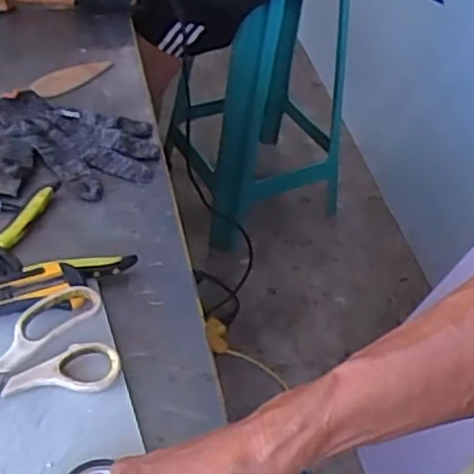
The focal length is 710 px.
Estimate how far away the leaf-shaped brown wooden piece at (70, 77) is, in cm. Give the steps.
Edges: (33, 91), (113, 63)
Real span: about 10.3 cm
Span in pixels = sqrt((113 - 33)^2 + (91 - 63)^2) = 85 px
Distance = focal length * real span / span in pixels = 710 * 10.3 / 85 = 86.0 cm
